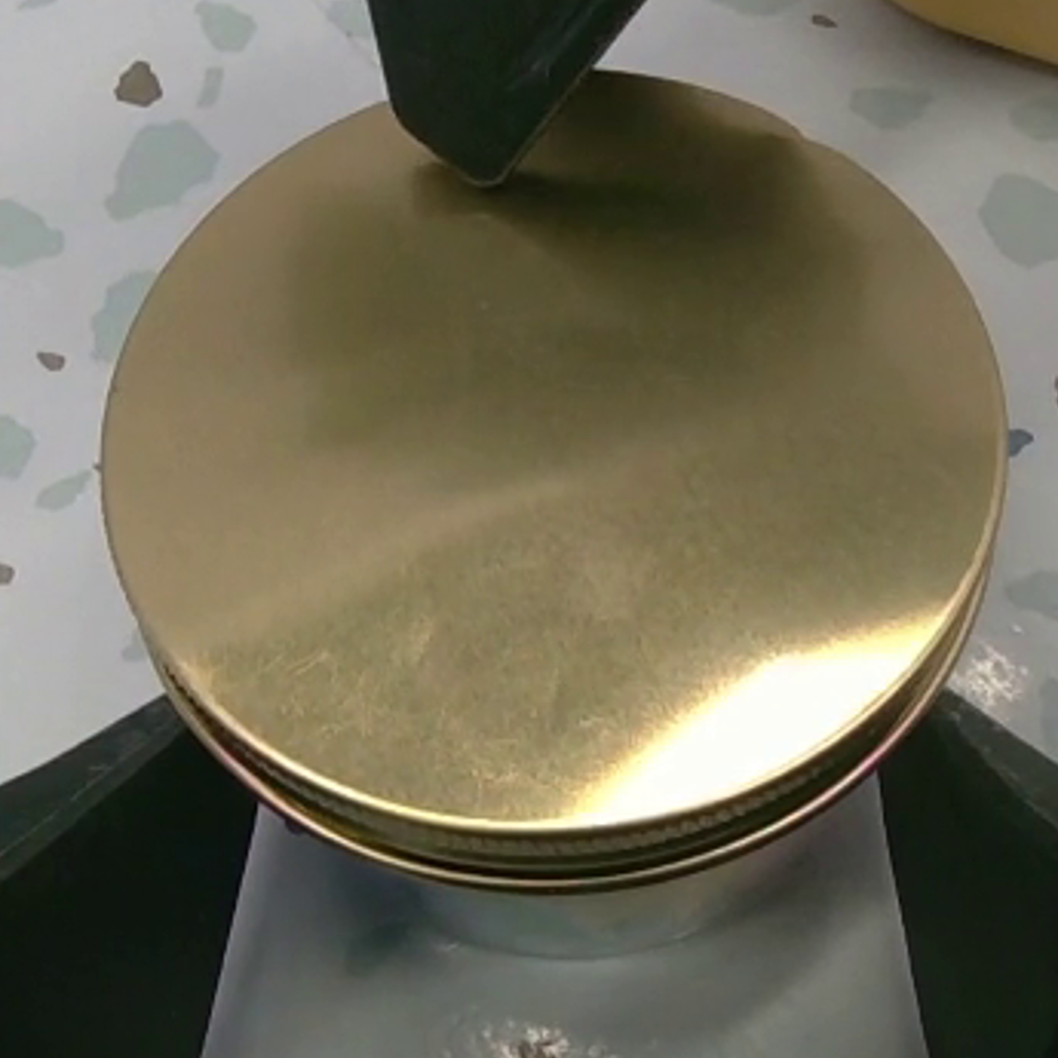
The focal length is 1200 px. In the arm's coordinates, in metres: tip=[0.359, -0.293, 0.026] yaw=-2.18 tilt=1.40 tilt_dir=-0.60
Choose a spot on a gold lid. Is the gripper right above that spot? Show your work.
Gold lid: at (550, 510)
Going straight down, the gripper lands at: (570, 700)
Error right in the picture ~ 0.003 m
Error up in the picture ~ -0.004 m
Picture right, in the arm's axes = (cos(yaw), sin(yaw)) = (cos(-2.18), sin(-2.18)) = (-0.572, -0.820)
Picture up, in the arm's axes = (-sin(yaw), cos(yaw)) = (0.820, -0.572)
Move = error right * picture right + error up * picture up = 0.003 * (-0.572, -0.820) + (-0.004) * (0.820, -0.572) = (-0.005, 0.000) m
Goal = tip + move = (0.359, -0.293) + (-0.005, 0.000) = (0.354, -0.293) m
Length of the move = sqrt((-0.005)**2 + 0.000**2) = 0.005 m
Lined up (within 0.02 m)? 0.005 < 0.02, so yes
